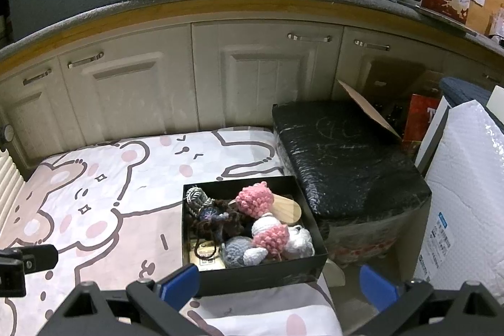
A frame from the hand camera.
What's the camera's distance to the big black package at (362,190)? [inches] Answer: 17.0
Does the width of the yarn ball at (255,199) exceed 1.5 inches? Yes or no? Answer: Yes
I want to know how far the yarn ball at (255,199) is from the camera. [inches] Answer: 14.6
